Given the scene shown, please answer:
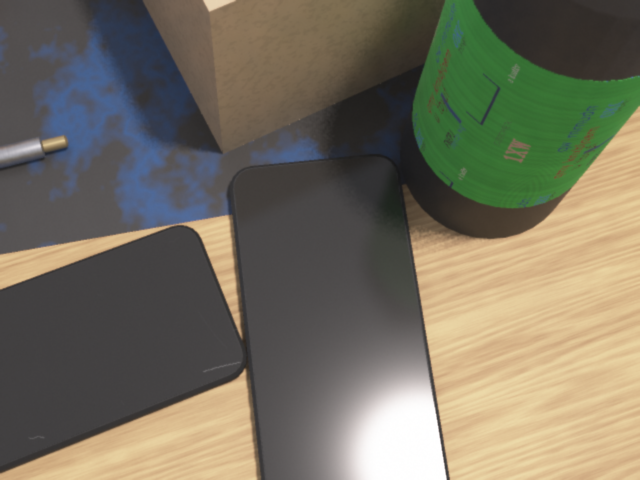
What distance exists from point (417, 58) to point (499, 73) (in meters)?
0.145

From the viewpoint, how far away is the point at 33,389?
40.0 centimetres

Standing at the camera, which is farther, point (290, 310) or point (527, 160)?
point (290, 310)

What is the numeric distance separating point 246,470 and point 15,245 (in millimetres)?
135

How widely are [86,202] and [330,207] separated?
104mm

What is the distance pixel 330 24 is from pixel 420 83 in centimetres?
4.2

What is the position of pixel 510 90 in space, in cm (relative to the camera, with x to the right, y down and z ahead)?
(5.9, -4.7, 31.5)

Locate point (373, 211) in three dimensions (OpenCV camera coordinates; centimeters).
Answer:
(2.3, -1.2, 43.0)

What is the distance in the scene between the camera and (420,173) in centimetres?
41.8

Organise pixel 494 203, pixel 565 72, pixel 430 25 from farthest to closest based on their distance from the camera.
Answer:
pixel 430 25, pixel 494 203, pixel 565 72

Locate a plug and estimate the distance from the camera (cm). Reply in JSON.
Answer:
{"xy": [29, 150], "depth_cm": 43.0}

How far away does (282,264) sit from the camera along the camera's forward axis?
42.1cm

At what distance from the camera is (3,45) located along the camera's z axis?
1.488 feet

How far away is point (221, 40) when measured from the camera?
1.150 feet

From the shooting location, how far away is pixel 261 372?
1.333ft

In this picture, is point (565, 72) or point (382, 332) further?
point (382, 332)

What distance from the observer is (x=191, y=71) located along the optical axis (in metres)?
0.422

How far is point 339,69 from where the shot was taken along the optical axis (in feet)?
1.384
